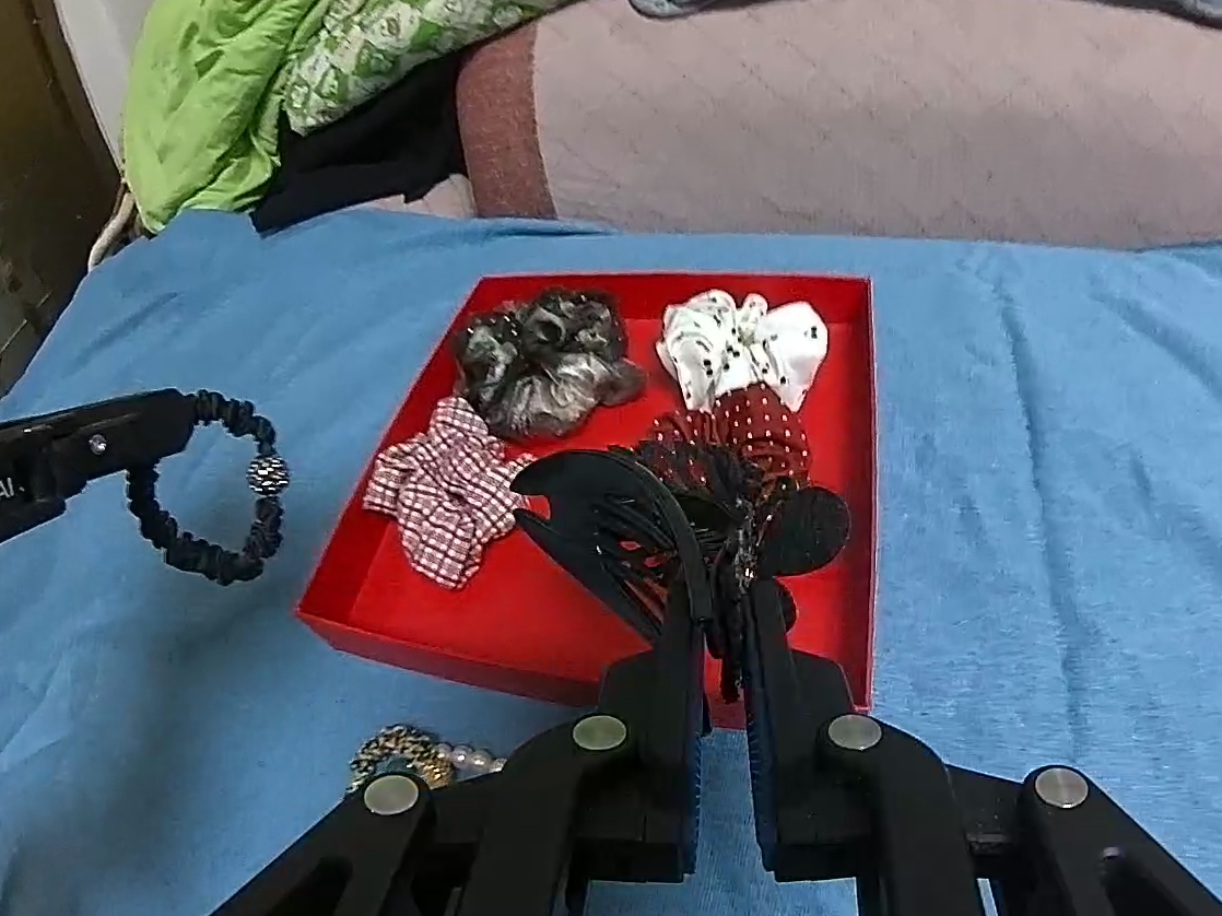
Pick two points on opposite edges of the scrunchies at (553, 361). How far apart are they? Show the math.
Real size ≈ 9.0 cm
Edges: (462, 395), (624, 336)
Size in pixels = √((624 − 462)² + (395 − 336)²) = 172 px
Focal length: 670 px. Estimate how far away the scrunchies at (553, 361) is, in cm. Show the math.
Distance = focal length × real size / size in pixels = 670 × 9.0 / 172 = 35.1 cm
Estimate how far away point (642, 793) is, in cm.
6.9
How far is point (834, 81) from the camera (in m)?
0.418
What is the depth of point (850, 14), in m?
0.402
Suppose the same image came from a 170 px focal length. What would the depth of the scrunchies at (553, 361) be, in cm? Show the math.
Distance = focal length × real size / size in pixels = 170 × 9.0 / 172 = 8.9 cm
